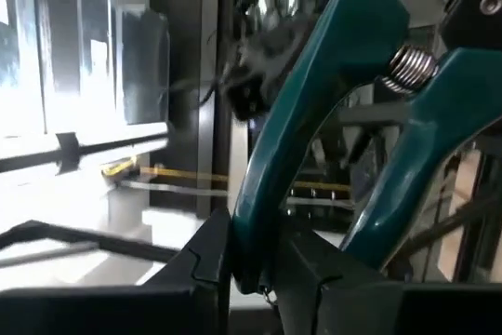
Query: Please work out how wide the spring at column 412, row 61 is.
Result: It measures about 1.1 cm.
